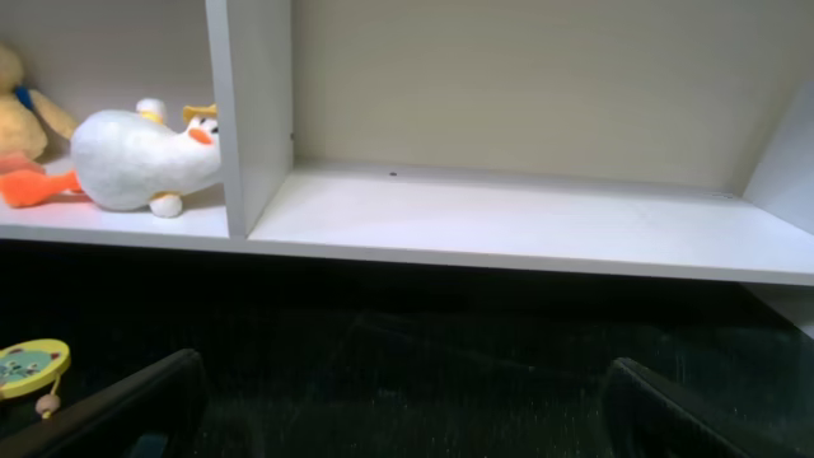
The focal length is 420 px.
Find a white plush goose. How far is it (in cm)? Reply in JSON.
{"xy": [141, 158], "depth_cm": 30.3}
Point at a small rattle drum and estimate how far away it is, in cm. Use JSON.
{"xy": [32, 363], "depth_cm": 28.2}
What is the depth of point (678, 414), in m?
0.072
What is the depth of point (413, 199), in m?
0.399
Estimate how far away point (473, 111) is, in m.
0.457
